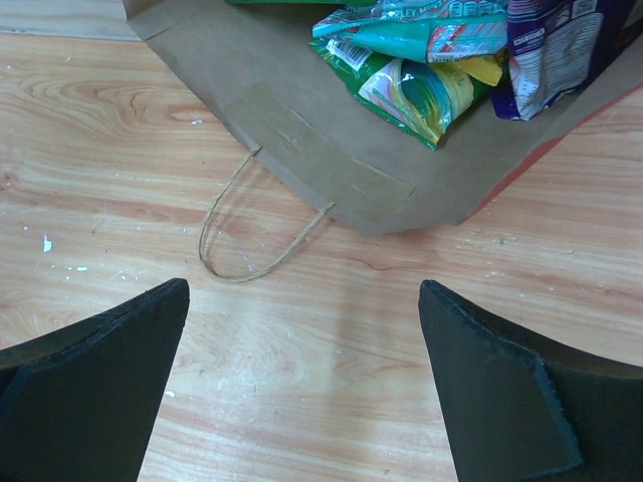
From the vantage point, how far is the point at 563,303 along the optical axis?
0.25 metres

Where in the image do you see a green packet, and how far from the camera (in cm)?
[412,92], 27.8 cm

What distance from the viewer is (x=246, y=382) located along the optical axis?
265 millimetres

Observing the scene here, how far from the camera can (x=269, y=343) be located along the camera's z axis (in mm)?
271

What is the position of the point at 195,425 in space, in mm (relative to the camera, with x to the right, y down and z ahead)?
(-83, 126, 261)

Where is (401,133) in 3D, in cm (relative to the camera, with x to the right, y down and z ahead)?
(6.3, -8.1, 29.9)

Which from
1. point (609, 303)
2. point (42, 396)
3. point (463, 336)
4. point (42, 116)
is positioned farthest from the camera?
point (42, 116)

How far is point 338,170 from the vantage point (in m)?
0.29

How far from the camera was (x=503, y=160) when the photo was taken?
10.93 inches

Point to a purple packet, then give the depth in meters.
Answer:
[553, 45], 0.242 meters

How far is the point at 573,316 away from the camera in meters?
0.25

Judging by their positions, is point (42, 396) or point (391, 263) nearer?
point (42, 396)

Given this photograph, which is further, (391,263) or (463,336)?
(391,263)

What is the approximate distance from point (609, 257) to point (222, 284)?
267mm

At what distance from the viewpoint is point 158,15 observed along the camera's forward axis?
0.28 metres

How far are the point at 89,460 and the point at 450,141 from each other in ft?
0.92

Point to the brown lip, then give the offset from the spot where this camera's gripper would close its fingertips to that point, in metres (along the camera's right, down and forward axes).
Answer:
(301, 121), offset (-0.007, -0.111, 0.155)

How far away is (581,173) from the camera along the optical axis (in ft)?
0.91

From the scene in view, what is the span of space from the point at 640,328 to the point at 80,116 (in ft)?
1.53

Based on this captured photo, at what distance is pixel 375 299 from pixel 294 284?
58 mm
